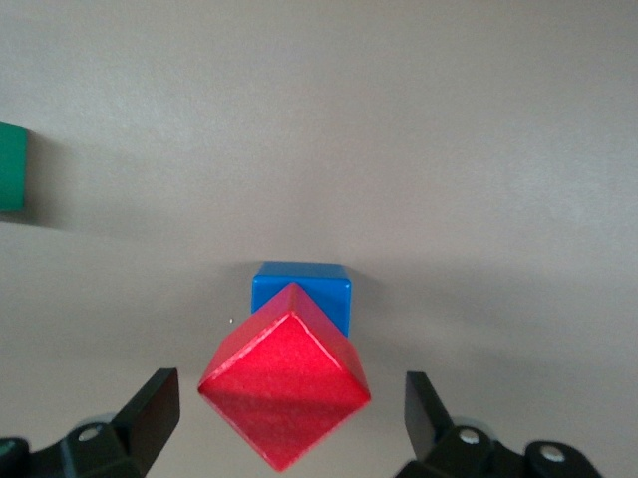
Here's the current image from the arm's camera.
Input: Work out how far left or right the blue cube seen at (x=301, y=287) is from the claw. Tell me briefly.
Output: It comes to 0.1 centimetres to the right.
Input: Please say distance from gripper finger tip until the red block seen at (x=286, y=386). Tell me briefly.
Output: It's 1.3 centimetres.
Input: In the wrist cam view, is the blue cube seen at (x=301, y=287) up or down from where the gripper points, and by how much? Tell me briefly.
Output: Roughly 3.3 centimetres up.
Input: Depth reading at the blue cube seen at (x=301, y=287)? Tell me briefly.
Output: The blue cube seen at (x=301, y=287) sits about 19.2 centimetres away.
